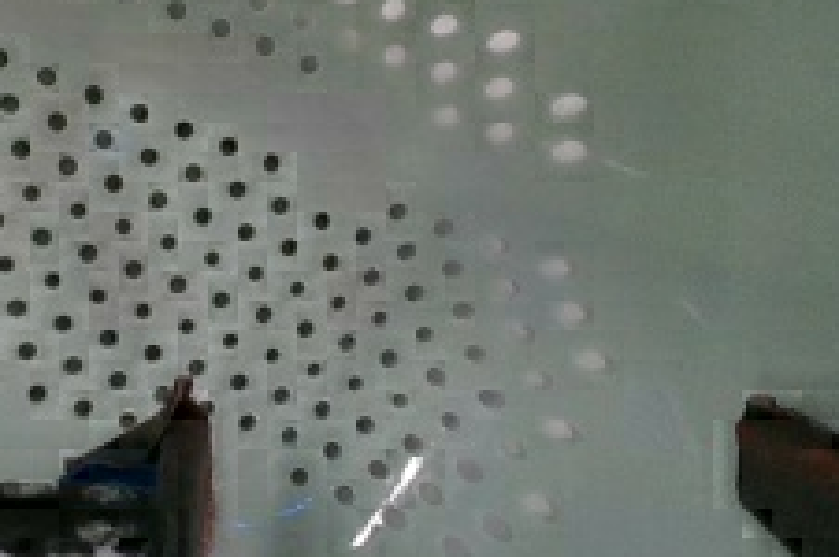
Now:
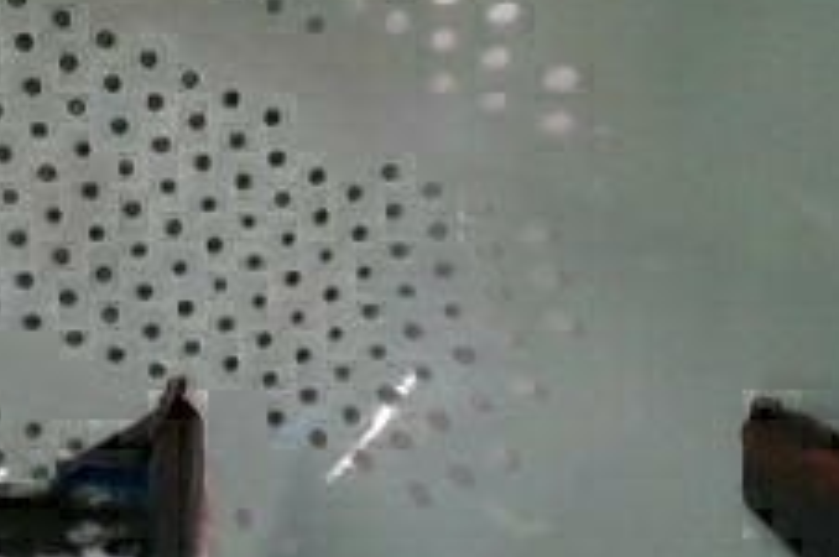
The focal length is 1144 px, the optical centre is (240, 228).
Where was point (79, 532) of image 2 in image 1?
on the gripper
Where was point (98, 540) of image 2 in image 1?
on the gripper
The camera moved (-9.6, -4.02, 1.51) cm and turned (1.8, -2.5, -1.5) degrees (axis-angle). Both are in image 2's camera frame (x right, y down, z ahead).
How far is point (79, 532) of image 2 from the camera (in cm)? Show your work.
Match in image 1: it moves with the camera, so can't triangulate
Estimated depth ≈ 11.6 cm
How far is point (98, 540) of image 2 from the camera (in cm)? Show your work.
Match in image 1: it moves with the camera, so can't triangulate
Estimated depth ≈ 11.4 cm
